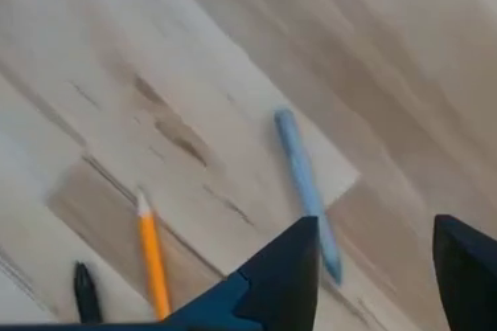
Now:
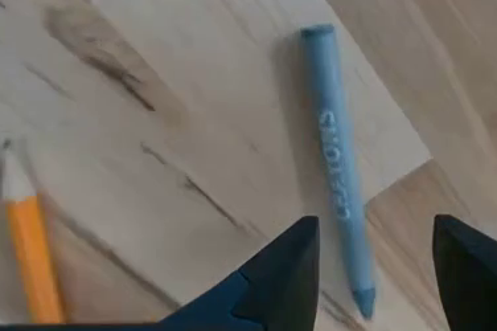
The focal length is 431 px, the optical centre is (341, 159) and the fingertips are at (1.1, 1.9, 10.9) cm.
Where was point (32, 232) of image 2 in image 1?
[150, 237]
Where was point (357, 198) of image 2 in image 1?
[316, 206]
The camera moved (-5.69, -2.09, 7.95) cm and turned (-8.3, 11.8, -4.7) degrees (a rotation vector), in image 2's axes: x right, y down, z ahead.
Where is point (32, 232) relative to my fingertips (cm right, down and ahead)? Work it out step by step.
Match in image 1: (150, 237)
Lens distortion: small
With the camera's turn undone = (150, 237) rotated by (8.3, -11.8, 4.7) degrees = (31, 158)
Disparity in y = 158 - 232 = -74 px
Pixels from centre = 158 - 159 = -1 px
Depth = (focal length * move down - pixels from centre * move ahead) / disparity = (431 * (-2.09) - (-1) * 7.95) / (-74) = (-900.79 - (-7.95)) / (-74) = -892.84 / (-74) = 12.1 cm
Right of the camera = (x - centre x) * depth / focal length = (32 - 341) * 12.1 / 431 = -8.7 cm
Down from the camera = (y - centre y) * depth / focal length = (232 - 159) * 12.1 / 431 = 2.0 cm
Offset = (right, down, depth) - fingertips = (-8.7, 2.0, 12.1) - (1.1, 1.9, 10.9) = (-9.8, 0.1, 1.2) cm
Between the fingers? no
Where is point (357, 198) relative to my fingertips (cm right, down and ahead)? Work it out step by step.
Match in image 1: (316, 206)
Lens distortion: small
With the camera's turn undone = (316, 206) rotated by (8.3, -11.8, 4.7) degrees = (224, 138)
Disparity in x = 224 - 357 = -133 px
Pixels from centre = 224 - 341 = -117 px
Depth = (focal length * move right - pixels from centre * move ahead) / disparity = (431 * (-5.69) - (-117) * 7.95) / (-133) = (-2452.39 - (-930.15)) / (-133) = -1522.24 / (-133) = 11.4 cm
Right of the camera = (x - centre x) * depth / focal length = (357 - 341) * 11.4 / 431 = 0.4 cm
Down from the camera = (y - centre y) * depth / focal length = (198 - 159) * 11.4 / 431 = 1.0 cm
Offset = (right, down, depth) - fingertips = (0.4, 1.0, 11.4) - (1.1, 1.9, 10.9) = (-0.7, -0.9, 0.5) cm
Between the fingers? maybe
